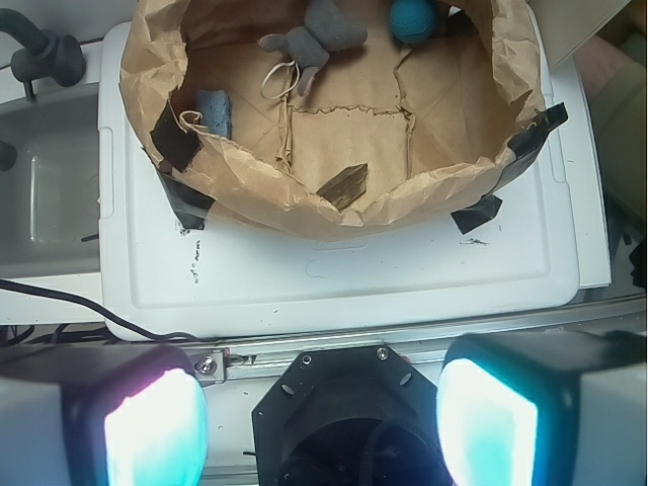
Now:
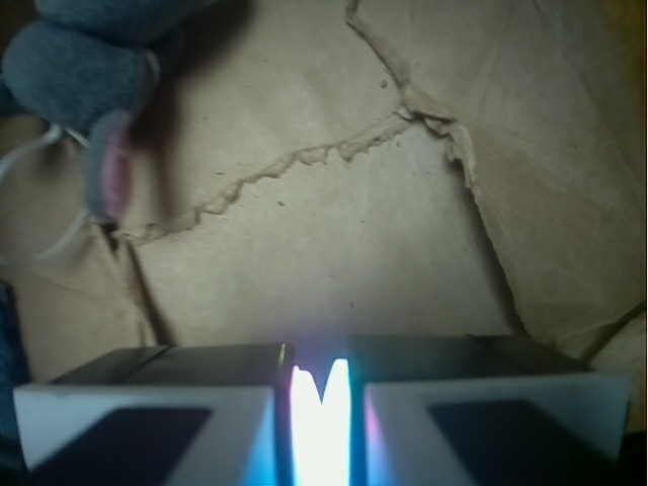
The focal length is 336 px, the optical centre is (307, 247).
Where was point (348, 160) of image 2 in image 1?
[374, 115]
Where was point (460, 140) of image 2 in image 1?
[411, 120]
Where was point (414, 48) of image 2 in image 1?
[411, 88]
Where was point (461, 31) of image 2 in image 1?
[429, 89]
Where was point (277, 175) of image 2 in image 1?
[349, 110]
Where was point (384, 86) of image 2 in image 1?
[396, 96]
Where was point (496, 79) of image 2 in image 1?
[434, 109]
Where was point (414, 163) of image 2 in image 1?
[395, 124]
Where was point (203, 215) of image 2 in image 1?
[319, 111]
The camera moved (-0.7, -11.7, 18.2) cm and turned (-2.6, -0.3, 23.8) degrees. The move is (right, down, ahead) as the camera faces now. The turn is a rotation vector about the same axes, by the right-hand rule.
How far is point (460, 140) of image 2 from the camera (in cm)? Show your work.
In image 1: (411, 120)
Lens distortion: small
Without the rotation = (411, 120) rotated by (2.6, 0.3, -23.8) degrees = (350, 70)
Shift in x = 350 − 460 = -110 px
Pixels from centre = 350 − 307 = 43 px
Depth = (focal length × move right − pixels from centre × move ahead) / shift = (336 × (-0.7) − 43 × 18.2) / (-110) = (-235.2 − 782.6) / (-110) = -1017.8 / (-110) = 9.3 cm
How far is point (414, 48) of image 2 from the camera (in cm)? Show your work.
In image 1: (411, 88)
Lens distortion: too large to triangulate
Depth by eye ≈ 10.0 cm
